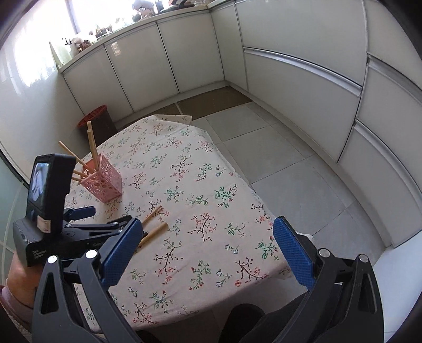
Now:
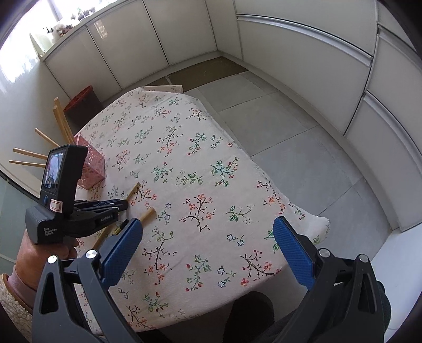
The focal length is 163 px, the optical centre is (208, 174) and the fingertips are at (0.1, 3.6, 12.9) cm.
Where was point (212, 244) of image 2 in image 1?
[213, 252]
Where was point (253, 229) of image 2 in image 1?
[246, 241]
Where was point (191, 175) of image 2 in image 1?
[198, 197]
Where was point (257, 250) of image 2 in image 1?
[248, 258]
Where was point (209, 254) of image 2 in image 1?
[210, 259]
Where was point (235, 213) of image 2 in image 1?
[232, 228]
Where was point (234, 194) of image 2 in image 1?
[232, 213]
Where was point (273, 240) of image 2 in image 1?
[262, 250]
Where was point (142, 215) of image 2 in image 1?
[156, 228]
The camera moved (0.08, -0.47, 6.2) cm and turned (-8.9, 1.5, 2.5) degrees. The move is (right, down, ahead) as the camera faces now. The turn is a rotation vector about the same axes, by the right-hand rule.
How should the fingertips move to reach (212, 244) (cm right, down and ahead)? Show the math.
In image 1: (213, 252)
Lens distortion: too large to triangulate
Depth: about 20.2 cm
Right of the camera: about 0.6 cm
Down from the camera: about 9.3 cm
Offset = (right, down, depth) - fingertips = (0.6, 9.3, 20.2) - (0.1, 3.6, 12.9) = (0.5, 5.7, 7.3) cm
Is that point where the fingertips would close? no
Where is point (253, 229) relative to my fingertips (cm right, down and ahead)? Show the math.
In image 1: (246, 241)
Lens distortion: too large to triangulate
Depth: about 20.0 cm
Right of the camera: about 6.0 cm
Down from the camera: about 7.2 cm
Offset = (right, down, depth) - fingertips = (6.0, 7.2, 20.0) - (0.1, 3.6, 12.9) = (5.9, 3.6, 7.1) cm
Is that point where the fingertips would close? no
